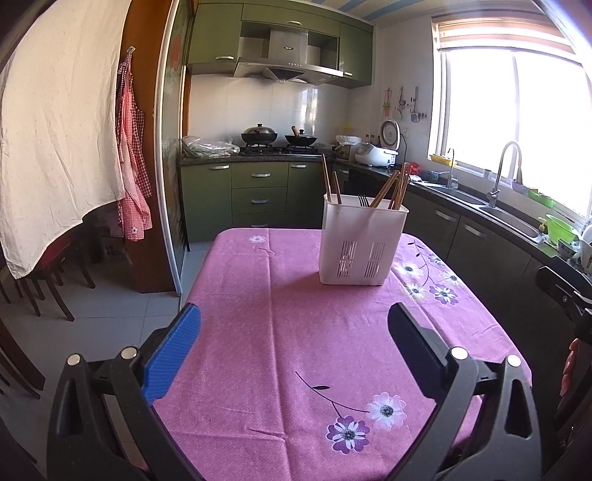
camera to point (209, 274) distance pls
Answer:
It's roughly 424 mm from the lens.
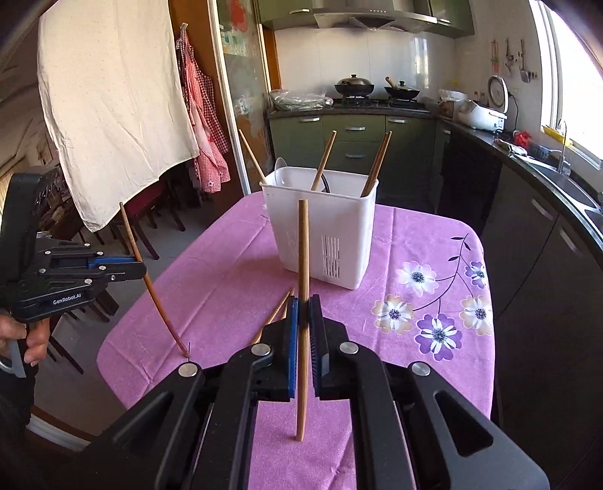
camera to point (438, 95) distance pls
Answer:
It's roughly 1552 mm from the lens.
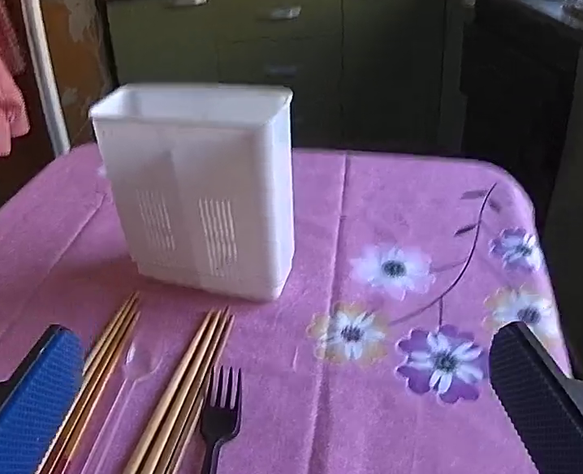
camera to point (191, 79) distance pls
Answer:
It's roughly 1833 mm from the lens.
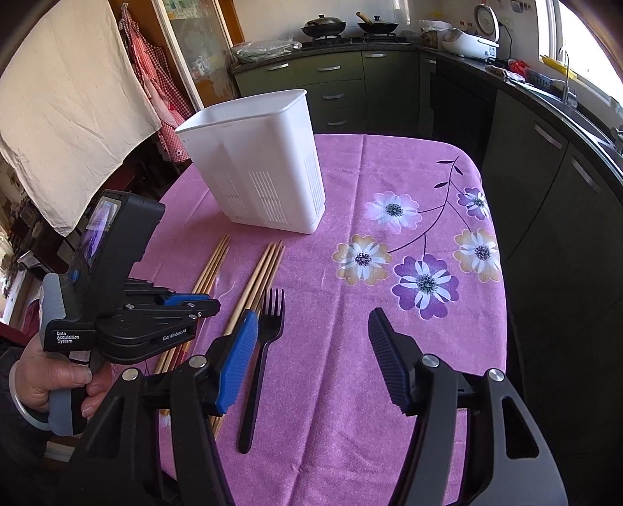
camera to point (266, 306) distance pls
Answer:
It's roughly 242 mm from the lens.
